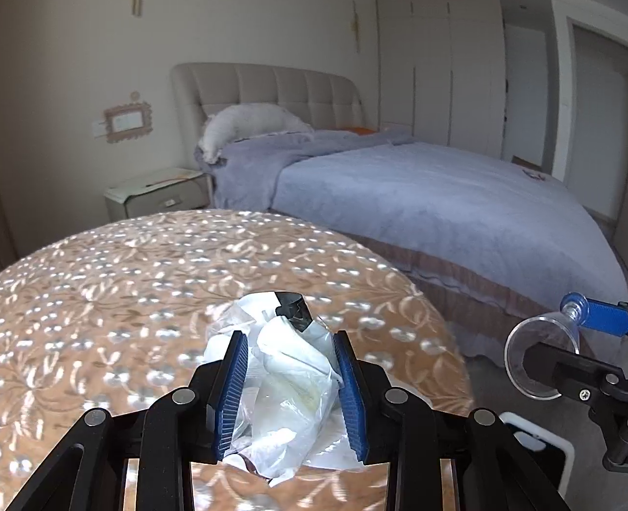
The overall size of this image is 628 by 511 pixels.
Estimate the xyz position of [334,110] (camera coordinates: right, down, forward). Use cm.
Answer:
(20.5, -127.8, 243.7)

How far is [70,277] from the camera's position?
34.8cm

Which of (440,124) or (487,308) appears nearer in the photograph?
(487,308)

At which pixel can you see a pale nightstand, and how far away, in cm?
(159, 194), 121.4 cm

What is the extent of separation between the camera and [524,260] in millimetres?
691

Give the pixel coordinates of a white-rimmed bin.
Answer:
(543, 455)

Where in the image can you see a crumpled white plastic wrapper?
(286, 381)

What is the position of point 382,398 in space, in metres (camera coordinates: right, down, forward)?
(0.020, 0.040, 0.076)

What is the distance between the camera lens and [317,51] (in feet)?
7.166

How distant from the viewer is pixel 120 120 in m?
1.225

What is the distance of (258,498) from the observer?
0.454 ft

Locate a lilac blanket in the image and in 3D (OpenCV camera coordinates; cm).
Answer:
[430, 196], at (37.1, -18.7, 88.7)

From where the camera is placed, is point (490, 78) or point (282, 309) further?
point (490, 78)

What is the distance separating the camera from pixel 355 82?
9.048 feet

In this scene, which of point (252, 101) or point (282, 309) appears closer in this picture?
point (282, 309)

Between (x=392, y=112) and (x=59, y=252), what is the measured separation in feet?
11.742

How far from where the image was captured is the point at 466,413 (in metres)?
0.189

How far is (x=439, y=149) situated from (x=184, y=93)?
1.752 metres

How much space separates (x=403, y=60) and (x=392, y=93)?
1.514ft

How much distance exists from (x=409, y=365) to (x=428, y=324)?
0.214 ft

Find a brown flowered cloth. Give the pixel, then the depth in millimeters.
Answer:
[65,333], 245 millimeters

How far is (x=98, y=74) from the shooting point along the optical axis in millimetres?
1015
